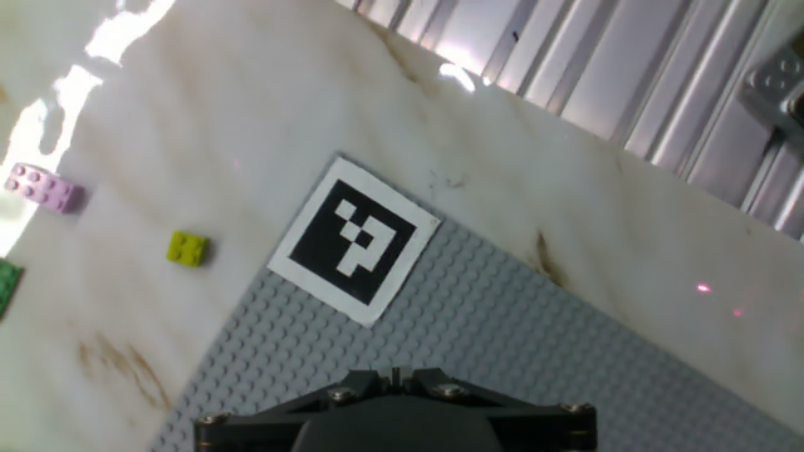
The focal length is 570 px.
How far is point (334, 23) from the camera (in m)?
0.31
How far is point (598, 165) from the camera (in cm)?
31.3
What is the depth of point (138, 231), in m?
0.30
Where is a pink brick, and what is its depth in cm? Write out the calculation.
Position in the image: (32, 182)
Opposite edges: (38, 202), (50, 173)
Size in pixels = √((50 − 38)² + (202 − 173)²) = 31 px
Actual size ≈ 1.6 cm
Depth = focal length × actual size / size in pixels = 570 × 1.6 / 31 = 29.4 cm
